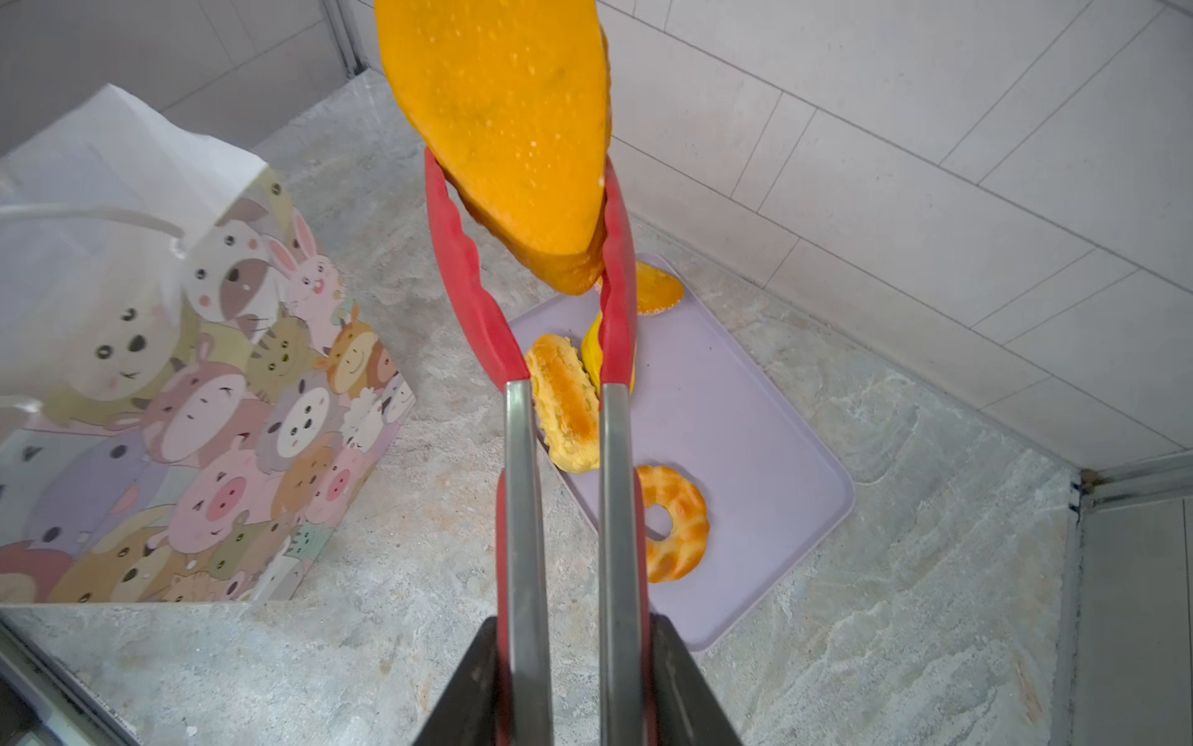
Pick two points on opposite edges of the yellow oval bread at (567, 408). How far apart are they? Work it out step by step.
True span: about 14.1 cm
Edges: (551, 334), (582, 472)
Span in pixels = sqrt((582 - 551)^2 + (472 - 334)^2) = 141 px
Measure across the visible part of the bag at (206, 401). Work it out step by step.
True span: about 26.0 cm
Edges: (206, 137), (206, 600)
Span in pixels = 600 - 137 = 463 px
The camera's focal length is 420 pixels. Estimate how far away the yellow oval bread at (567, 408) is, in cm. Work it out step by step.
Depth = focal length * true span / span in pixels = 420 * 14.1 / 141 = 42.0 cm
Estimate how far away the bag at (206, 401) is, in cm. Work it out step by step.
Depth = focal length * true span / span in pixels = 420 * 26.0 / 463 = 23.6 cm
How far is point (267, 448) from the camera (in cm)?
27.0
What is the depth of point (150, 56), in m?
0.50
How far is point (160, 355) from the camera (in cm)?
19.1
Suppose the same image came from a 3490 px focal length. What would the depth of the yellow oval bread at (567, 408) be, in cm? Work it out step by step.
Depth = focal length * true span / span in pixels = 3490 * 14.1 / 141 = 349.0 cm
